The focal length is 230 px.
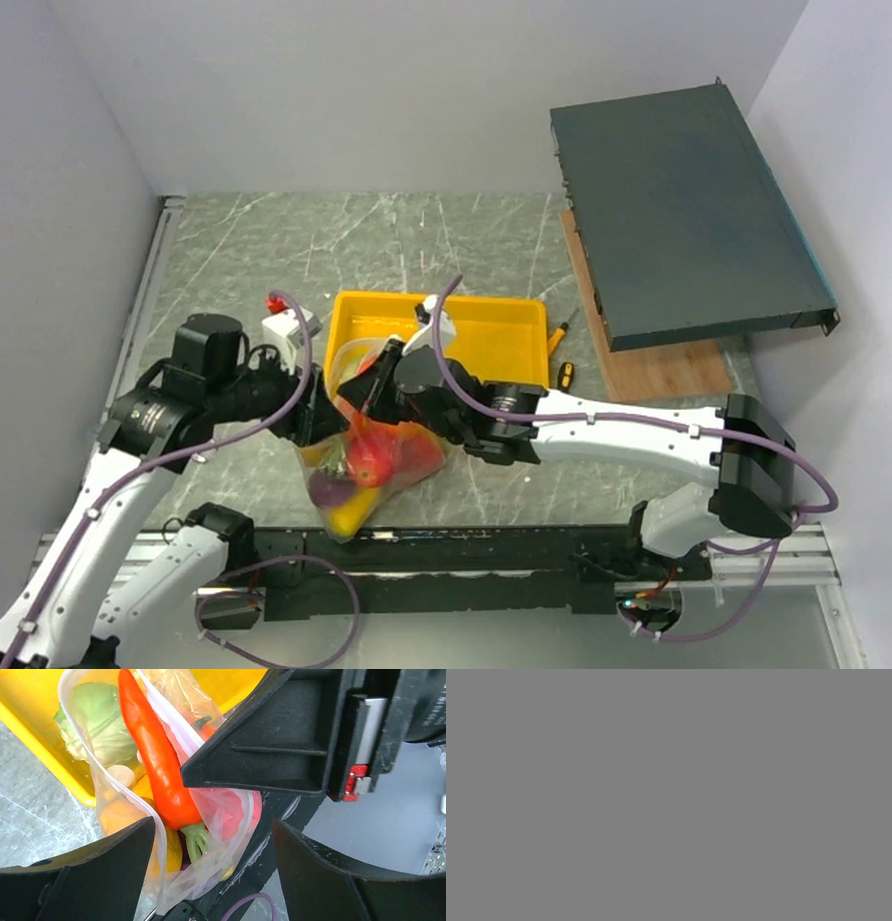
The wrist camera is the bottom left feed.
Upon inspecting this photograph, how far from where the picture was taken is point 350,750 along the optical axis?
0.102m

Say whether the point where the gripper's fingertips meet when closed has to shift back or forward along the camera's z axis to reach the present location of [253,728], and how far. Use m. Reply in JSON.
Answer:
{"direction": "back", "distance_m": 0.031}

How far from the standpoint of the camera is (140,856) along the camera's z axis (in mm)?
124

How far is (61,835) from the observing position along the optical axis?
289mm

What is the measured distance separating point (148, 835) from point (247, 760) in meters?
0.074

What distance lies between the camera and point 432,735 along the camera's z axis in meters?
0.115

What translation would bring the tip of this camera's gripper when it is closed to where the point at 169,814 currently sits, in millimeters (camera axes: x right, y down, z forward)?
(-39, -3, 41)

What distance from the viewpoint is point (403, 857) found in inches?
22.77

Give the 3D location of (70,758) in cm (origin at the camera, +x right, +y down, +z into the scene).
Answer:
(-20.1, -5.0, 29.8)

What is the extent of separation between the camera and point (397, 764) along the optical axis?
1.944 ft

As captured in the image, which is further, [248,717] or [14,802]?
[14,802]

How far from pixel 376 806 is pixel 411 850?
0.584 ft

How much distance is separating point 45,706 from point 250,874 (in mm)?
388

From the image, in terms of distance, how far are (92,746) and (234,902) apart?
1.021ft

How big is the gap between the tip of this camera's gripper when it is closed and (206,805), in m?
0.032

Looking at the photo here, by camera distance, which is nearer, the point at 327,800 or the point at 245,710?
the point at 245,710

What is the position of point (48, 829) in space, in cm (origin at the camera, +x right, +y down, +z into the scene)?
(-22.0, 4.2, 28.4)

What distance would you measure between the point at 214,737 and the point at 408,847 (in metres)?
0.697

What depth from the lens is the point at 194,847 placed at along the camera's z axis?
0.646 ft

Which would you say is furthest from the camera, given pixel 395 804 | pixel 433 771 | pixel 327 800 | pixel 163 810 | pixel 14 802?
pixel 433 771

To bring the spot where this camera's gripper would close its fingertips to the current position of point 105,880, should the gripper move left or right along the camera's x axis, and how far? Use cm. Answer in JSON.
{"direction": "left", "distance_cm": 3.9}

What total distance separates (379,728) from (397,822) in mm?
620

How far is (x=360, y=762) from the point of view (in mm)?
104

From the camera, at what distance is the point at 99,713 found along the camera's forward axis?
0.778ft

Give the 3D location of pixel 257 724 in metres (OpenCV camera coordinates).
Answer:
(0.018, -0.037, 0.117)

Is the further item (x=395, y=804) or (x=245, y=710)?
(x=395, y=804)

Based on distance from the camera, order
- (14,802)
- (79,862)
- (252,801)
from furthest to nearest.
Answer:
1. (14,802)
2. (252,801)
3. (79,862)
